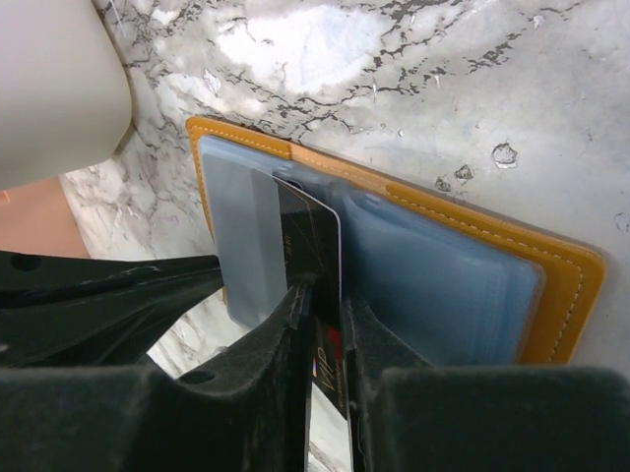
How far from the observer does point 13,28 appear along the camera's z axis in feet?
0.625

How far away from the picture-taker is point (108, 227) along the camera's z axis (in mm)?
354

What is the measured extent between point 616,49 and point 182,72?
0.161 metres

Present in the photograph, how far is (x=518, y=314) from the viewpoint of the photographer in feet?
0.329

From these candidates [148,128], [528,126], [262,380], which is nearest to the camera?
[262,380]

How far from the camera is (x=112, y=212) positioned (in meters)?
0.332

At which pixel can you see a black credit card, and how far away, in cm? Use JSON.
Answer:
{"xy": [313, 236], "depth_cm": 14.1}

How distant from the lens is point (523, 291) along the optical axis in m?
0.097

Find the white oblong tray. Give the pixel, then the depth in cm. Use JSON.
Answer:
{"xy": [13, 79], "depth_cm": 18.8}

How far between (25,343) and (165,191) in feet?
0.372

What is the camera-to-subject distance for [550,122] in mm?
87

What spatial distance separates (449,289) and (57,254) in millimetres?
422

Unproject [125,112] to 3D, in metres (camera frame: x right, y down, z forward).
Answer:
(-0.098, -0.064, 0.228)

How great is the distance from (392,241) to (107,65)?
0.578 ft

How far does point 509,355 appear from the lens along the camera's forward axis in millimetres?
107

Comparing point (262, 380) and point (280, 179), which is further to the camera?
point (280, 179)

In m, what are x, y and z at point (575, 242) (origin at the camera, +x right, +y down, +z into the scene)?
(0.059, 0.001, 0.092)

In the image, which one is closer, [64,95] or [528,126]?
[528,126]

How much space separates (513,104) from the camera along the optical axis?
0.091m
